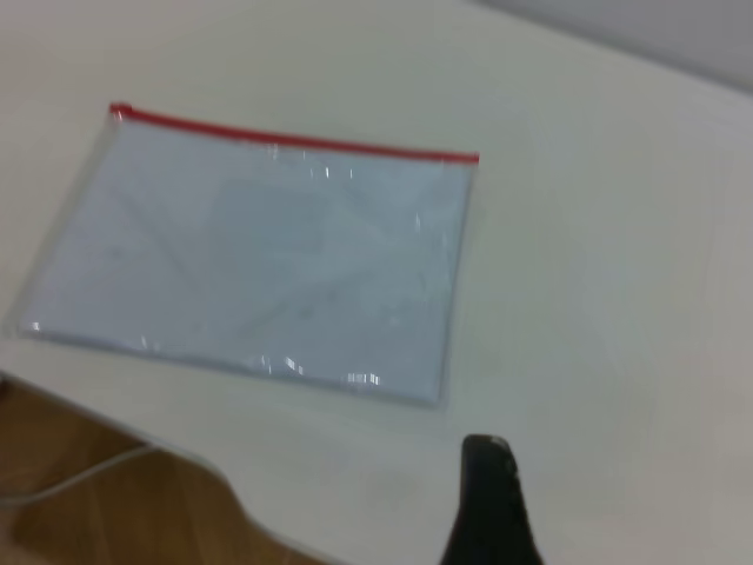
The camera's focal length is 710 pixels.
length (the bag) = 314 millimeters
